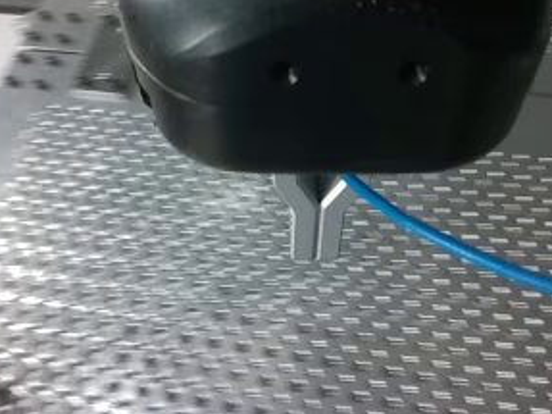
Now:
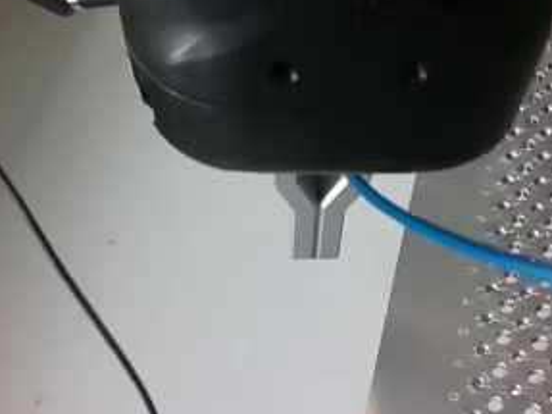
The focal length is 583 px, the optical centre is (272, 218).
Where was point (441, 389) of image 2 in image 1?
out of view
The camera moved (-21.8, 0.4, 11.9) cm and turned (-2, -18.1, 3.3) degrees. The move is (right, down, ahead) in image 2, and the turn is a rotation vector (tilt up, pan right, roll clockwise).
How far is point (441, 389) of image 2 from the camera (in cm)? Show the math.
In image 1: out of view, so can't triangulate
Estimated depth ≈ 35.2 cm
